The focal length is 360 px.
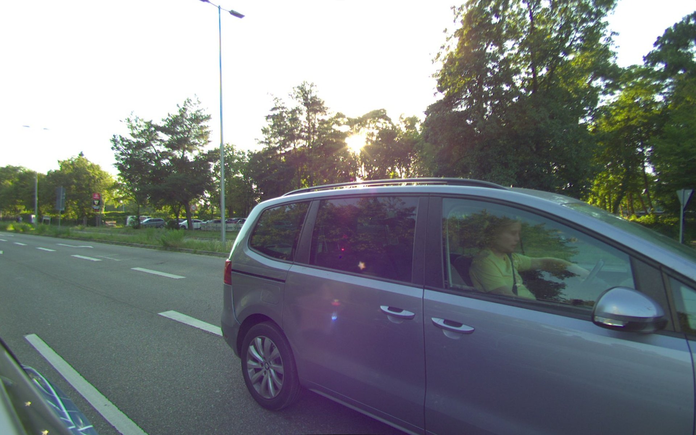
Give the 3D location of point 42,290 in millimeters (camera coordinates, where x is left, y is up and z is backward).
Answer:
(6364, -1531, -7679)

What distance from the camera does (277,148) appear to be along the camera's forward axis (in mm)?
53863

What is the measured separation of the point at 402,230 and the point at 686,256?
1.24 m

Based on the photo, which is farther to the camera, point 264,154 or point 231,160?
point 231,160

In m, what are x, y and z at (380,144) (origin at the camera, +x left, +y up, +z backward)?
(-4.71, 8.69, -45.21)

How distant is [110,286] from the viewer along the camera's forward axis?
312 inches

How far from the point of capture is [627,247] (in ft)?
4.81

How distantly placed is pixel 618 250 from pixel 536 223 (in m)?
0.36

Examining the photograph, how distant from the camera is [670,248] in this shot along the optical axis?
149 centimetres

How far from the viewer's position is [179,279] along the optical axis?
881 cm

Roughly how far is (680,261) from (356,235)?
1.58m

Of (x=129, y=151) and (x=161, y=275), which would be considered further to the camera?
(x=129, y=151)

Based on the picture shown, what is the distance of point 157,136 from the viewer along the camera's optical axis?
39.5 meters

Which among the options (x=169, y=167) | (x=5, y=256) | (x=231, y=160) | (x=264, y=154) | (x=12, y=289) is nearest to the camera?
(x=12, y=289)

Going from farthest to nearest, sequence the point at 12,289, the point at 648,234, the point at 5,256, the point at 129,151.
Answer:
the point at 129,151 → the point at 5,256 → the point at 12,289 → the point at 648,234

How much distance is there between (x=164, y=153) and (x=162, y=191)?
5.73 metres

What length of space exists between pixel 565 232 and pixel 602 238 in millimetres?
138

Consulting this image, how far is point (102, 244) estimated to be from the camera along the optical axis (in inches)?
844

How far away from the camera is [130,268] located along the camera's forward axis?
10.9 metres

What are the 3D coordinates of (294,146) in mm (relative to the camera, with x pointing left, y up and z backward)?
(6621, 9430, -50168)

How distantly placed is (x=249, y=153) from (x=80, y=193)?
35.8 meters

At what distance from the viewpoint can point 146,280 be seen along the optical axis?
341 inches

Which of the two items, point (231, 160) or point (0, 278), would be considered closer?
point (0, 278)
